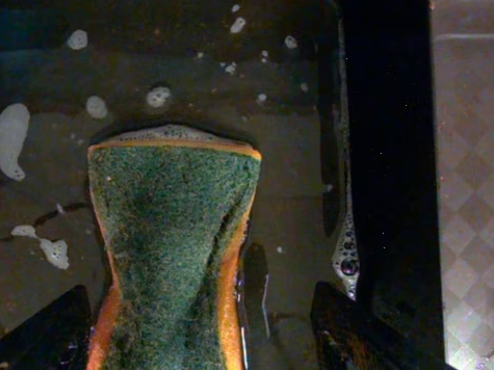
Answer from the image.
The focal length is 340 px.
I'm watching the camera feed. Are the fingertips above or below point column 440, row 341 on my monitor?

Above

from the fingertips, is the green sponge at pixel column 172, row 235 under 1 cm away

No

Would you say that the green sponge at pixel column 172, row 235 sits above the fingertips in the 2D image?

Yes

